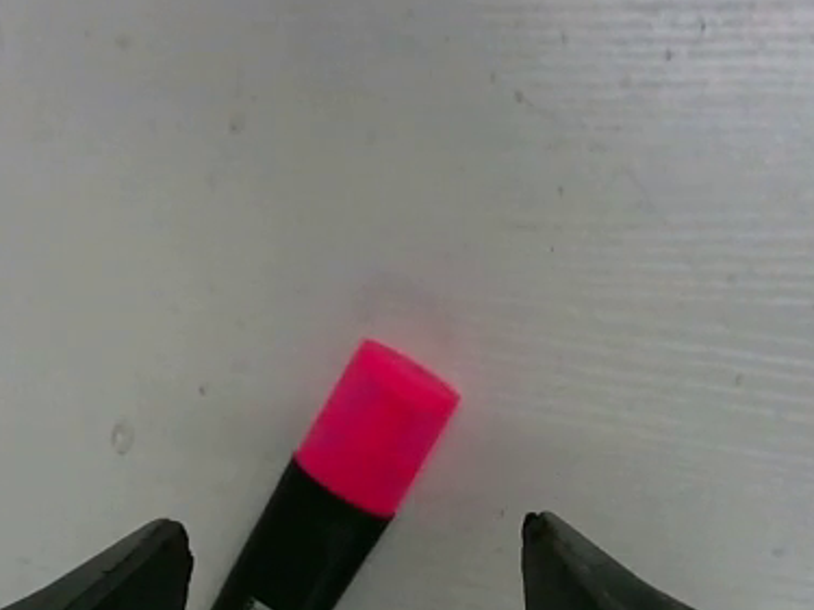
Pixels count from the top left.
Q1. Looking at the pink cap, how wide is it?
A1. approximately 1.0 inches

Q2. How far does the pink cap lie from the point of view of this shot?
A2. approximately 7.3 inches

